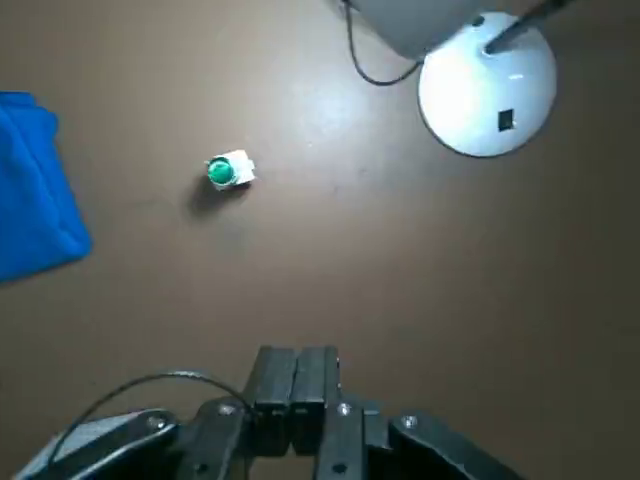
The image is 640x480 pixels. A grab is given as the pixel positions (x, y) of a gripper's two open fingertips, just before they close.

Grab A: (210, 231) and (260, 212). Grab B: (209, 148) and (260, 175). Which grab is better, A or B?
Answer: B

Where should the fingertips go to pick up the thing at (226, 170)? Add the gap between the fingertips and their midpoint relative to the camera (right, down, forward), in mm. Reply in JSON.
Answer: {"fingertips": [[207, 177], [255, 161]], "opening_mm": 48, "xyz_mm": [-87, -71, 367]}

